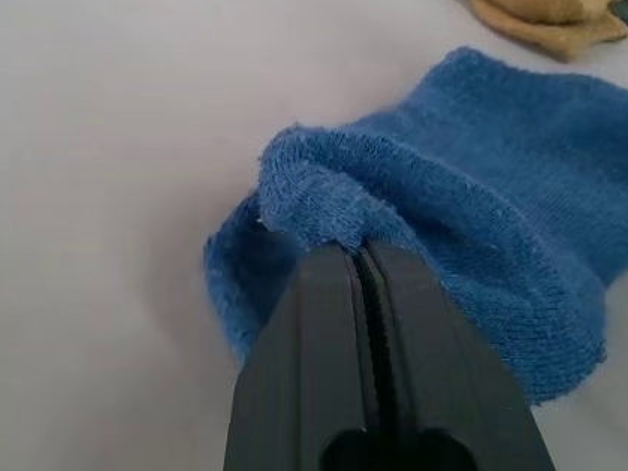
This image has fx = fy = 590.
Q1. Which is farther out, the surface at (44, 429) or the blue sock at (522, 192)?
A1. The blue sock at (522, 192) is further.

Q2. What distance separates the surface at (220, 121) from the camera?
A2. About 17.7 centimetres.

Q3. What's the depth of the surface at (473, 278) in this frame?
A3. It's 12.4 centimetres away.

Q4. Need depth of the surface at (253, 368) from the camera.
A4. It's roughly 6.9 centimetres from the lens.

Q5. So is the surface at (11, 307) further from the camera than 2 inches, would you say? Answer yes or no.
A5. yes

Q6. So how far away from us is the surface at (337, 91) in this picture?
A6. The camera is 21.0 centimetres from the surface at (337, 91).

